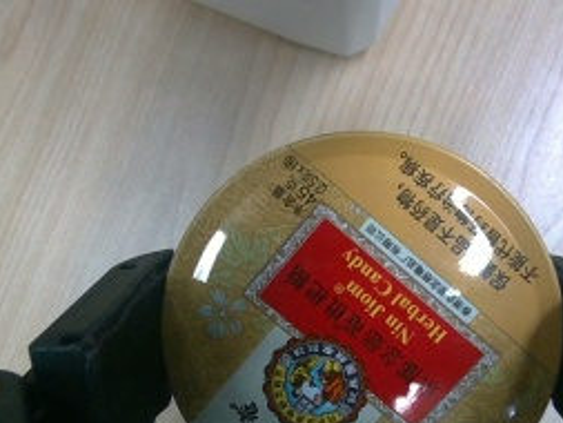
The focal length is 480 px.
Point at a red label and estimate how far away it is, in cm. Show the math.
Location: (334, 292)
Edges: (292, 257), (450, 391)
Span in the image = sqrt((450 - 292)^2 + (391 - 257)^2) = 207 px
Actual span: about 3.5 cm
Depth = focal length * actual span / span in the image = 480 * 3.5 / 207 = 8.1 cm
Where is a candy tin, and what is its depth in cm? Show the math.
Location: (363, 317)
Edges: (165, 328), (561, 328)
Span in the image = 561 - 165 = 396 px
Actual span: about 6.9 cm
Depth = focal length * actual span / span in the image = 480 * 6.9 / 396 = 8.4 cm
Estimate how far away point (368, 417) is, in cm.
8.3
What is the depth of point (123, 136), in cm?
19.6
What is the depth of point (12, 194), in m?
0.202
